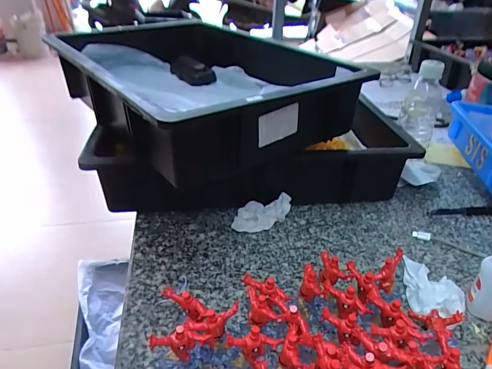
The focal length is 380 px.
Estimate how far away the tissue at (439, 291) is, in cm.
41.0
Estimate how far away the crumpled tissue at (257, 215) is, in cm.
51.0
